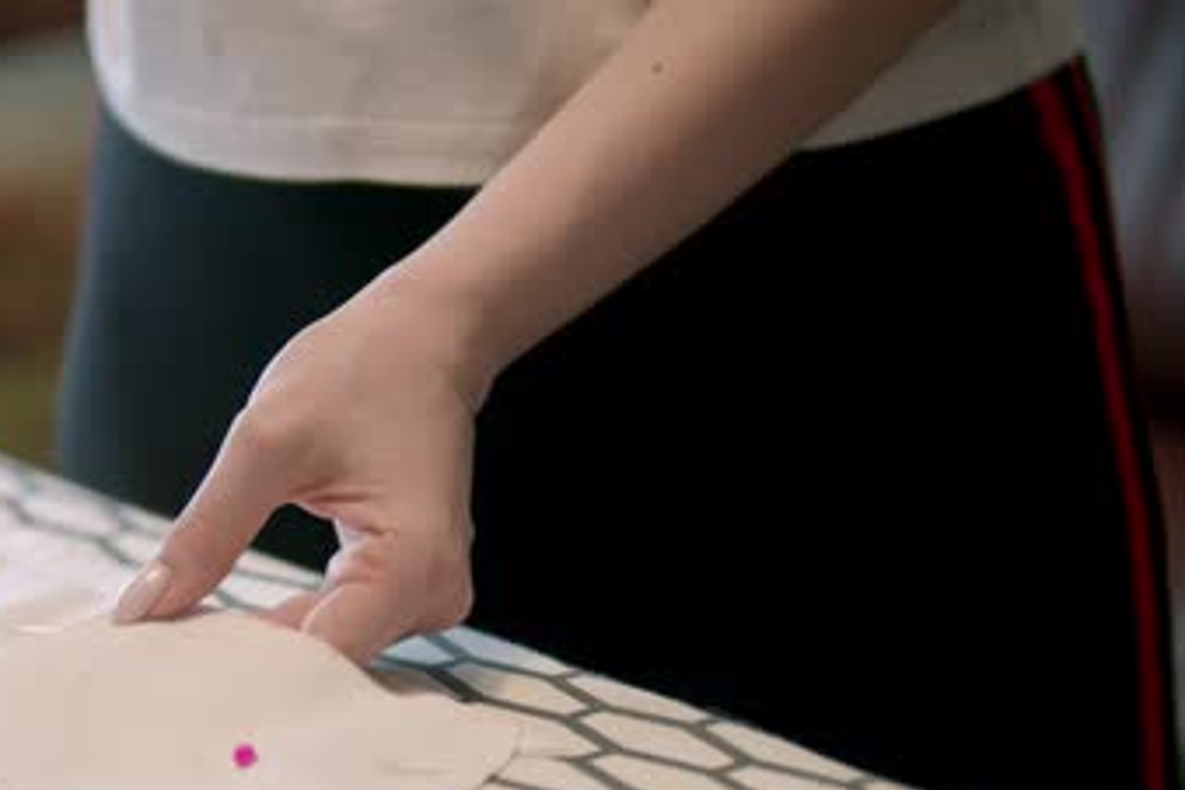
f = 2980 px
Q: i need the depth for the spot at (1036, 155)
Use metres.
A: about 0.99 m
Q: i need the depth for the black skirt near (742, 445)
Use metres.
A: about 1.03 m
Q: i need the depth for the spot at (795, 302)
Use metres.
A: about 1.01 m
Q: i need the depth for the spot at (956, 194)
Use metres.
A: about 1.00 m
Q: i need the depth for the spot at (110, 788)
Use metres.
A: about 0.84 m
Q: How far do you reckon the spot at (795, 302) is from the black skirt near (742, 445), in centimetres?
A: about 5 cm
